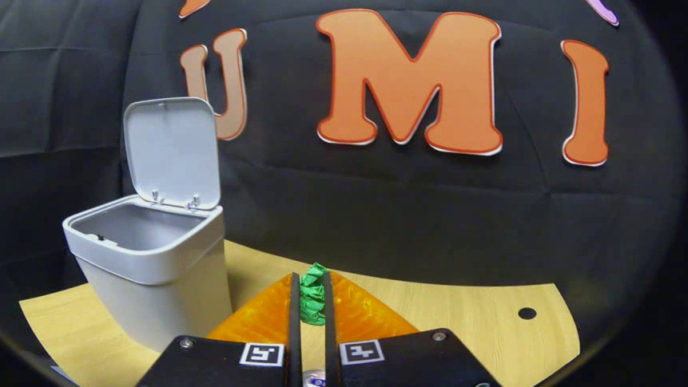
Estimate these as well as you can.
Can you tell how far the wooden tabletop at 468,328 is from the camera, in cm? Digits only.
42.6
quick check: the white desktop garbage bin at 149,271 or the spot at pixel 220,303 closer to cam?
white desktop garbage bin at 149,271
What's the distance from my viewpoint to the spot at pixel 141,9, in cm? Digits only.
41.3
Is the spot at pixel 144,318 farther from the camera than the spot at pixel 354,199, or is it the other way around?
spot at pixel 354,199
